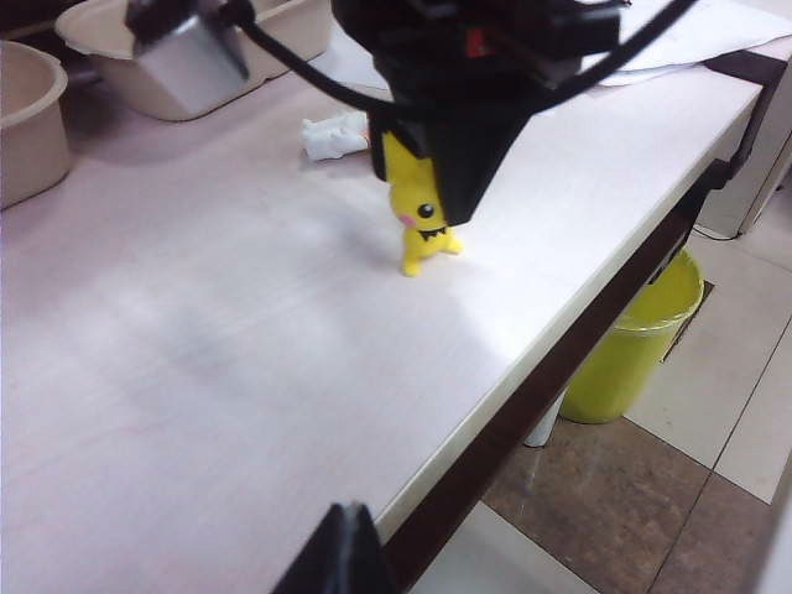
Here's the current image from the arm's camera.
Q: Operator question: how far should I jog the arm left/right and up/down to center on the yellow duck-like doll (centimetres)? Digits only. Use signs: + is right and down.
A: (+1.2, -0.1)
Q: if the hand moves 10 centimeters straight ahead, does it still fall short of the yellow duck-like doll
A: yes
